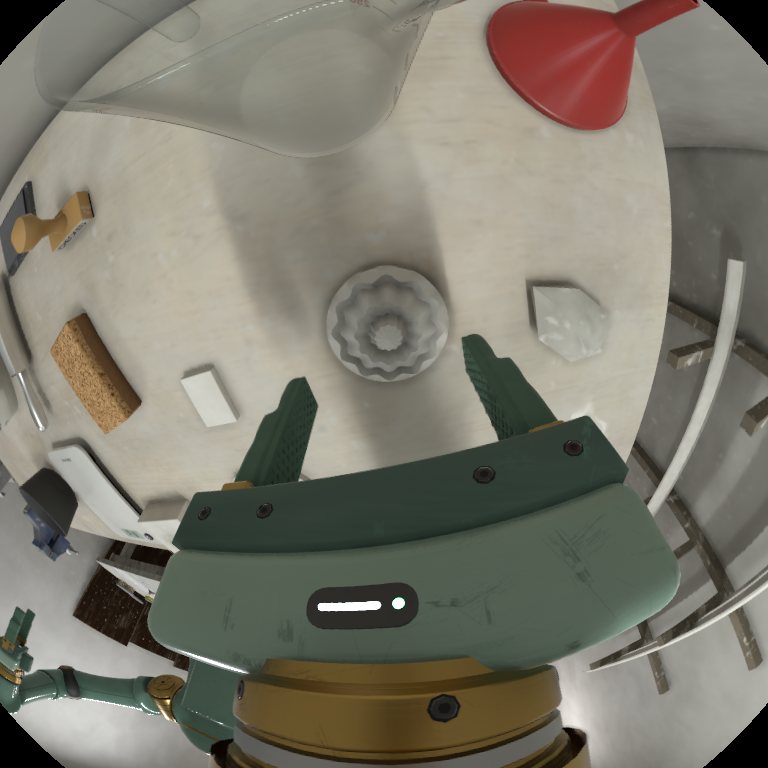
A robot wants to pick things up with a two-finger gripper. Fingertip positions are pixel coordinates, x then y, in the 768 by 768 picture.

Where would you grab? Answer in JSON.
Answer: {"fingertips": [[189, 402], [238, 389]]}

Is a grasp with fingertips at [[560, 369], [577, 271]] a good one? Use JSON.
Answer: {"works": true}

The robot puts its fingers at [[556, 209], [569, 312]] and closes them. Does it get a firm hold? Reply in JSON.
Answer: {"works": false, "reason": "finger_hits_object"}

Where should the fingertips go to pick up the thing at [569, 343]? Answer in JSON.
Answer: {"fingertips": [[557, 368], [573, 271]]}

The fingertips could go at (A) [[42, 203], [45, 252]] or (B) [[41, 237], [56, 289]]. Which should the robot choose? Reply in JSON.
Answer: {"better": "A", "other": "finger_hits_object"}

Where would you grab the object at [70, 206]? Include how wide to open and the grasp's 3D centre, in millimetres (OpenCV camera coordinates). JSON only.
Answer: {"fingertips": [[37, 205], [48, 255]], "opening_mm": 49, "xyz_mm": [-265, -120, 98]}

